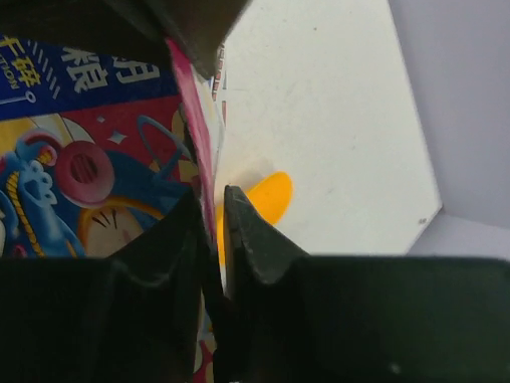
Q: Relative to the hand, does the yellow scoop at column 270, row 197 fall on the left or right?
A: Right, I think.
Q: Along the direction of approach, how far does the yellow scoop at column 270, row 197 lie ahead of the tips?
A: Something like 15.7 centimetres.
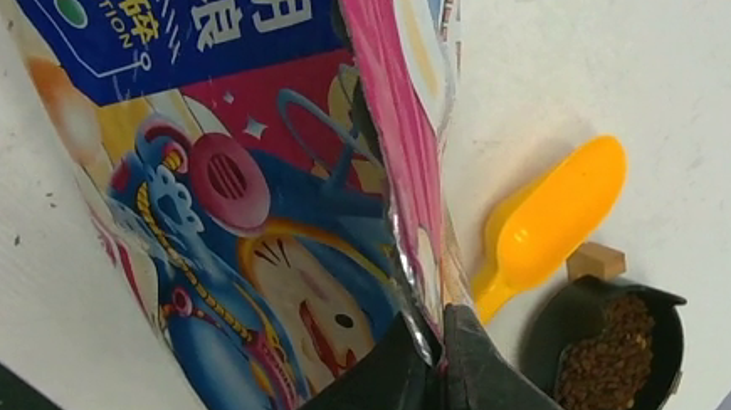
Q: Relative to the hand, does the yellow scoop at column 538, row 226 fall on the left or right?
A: Right, I think.
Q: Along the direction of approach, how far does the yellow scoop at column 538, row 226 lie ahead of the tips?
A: Something like 20.6 centimetres.
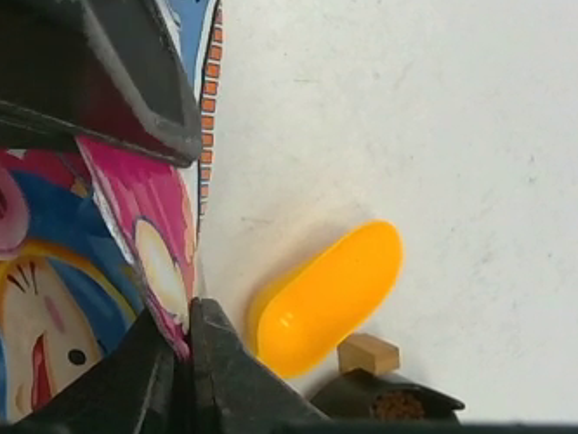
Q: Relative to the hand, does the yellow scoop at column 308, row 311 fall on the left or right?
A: Right, I think.
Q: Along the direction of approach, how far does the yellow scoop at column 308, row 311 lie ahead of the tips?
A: Something like 15.8 centimetres.
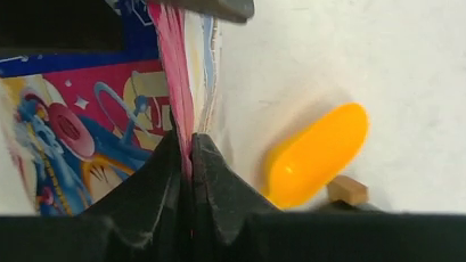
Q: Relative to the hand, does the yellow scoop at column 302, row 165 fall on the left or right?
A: Right, I think.
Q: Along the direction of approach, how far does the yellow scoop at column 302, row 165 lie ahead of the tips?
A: Something like 13.9 centimetres.
